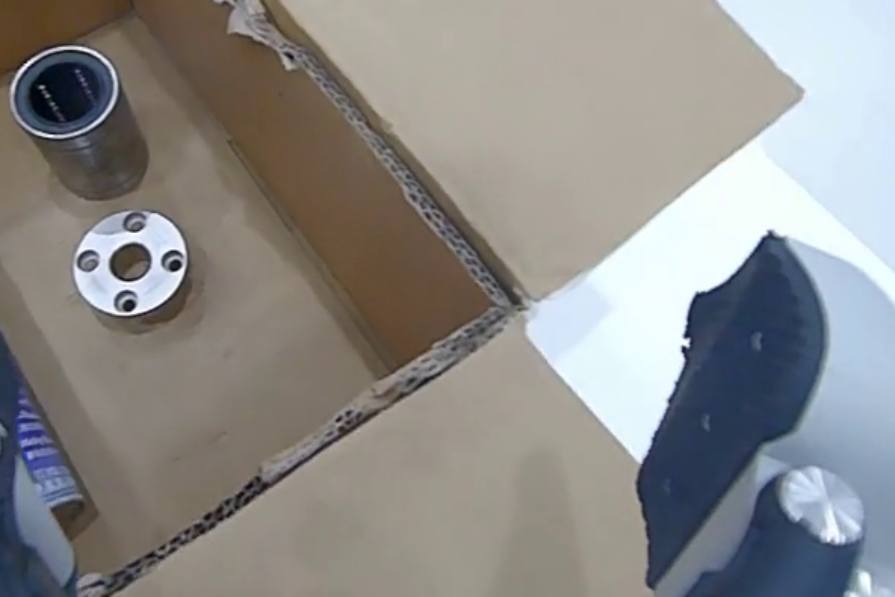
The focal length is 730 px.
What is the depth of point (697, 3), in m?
0.24
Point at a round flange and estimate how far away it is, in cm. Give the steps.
Location: (132, 260)
Endpoints: (73, 269), (189, 269)
Size in pixels = 189 - 73 = 116 px
Physical size ≈ 5.8 cm
Distance = focal length × physical size / size in pixels = 730 × 5.8 / 116 = 36.5 cm
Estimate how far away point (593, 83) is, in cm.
23.7
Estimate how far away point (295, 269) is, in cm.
38.2
